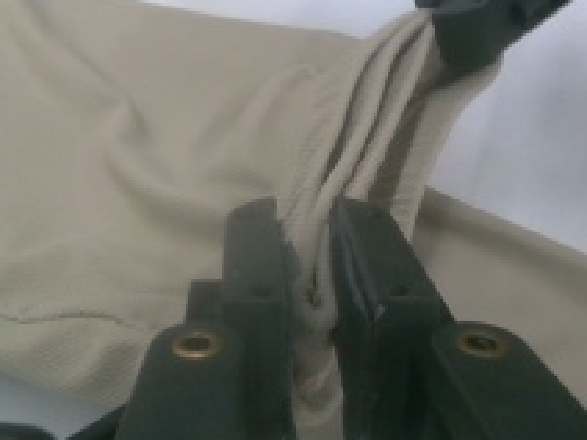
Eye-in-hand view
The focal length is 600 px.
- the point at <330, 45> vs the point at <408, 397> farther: The point at <330, 45>.
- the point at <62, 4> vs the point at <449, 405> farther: The point at <62, 4>.
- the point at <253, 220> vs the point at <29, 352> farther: The point at <29, 352>.
